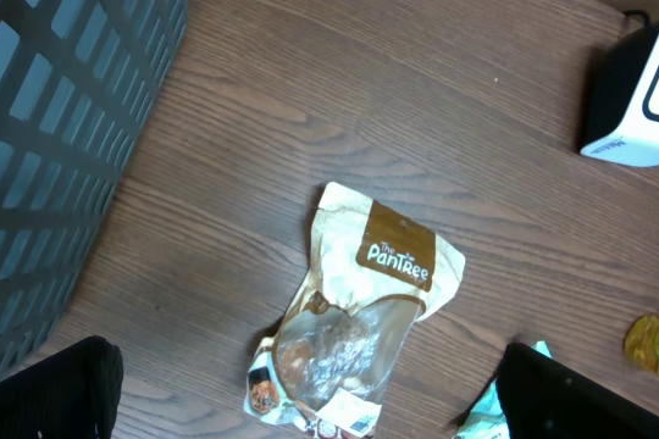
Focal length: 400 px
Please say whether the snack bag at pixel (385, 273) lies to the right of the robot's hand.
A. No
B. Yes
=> B
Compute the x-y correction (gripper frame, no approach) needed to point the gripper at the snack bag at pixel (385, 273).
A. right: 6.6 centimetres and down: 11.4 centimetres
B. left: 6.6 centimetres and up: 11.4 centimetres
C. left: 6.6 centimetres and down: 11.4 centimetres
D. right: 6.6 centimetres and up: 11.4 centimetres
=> A
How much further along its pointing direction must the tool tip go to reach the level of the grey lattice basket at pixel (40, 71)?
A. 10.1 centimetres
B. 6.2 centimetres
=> A
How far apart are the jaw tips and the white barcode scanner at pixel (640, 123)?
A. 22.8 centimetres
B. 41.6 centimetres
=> B
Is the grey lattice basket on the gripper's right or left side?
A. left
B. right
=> A
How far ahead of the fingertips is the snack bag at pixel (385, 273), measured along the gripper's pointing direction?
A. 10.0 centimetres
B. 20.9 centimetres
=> B
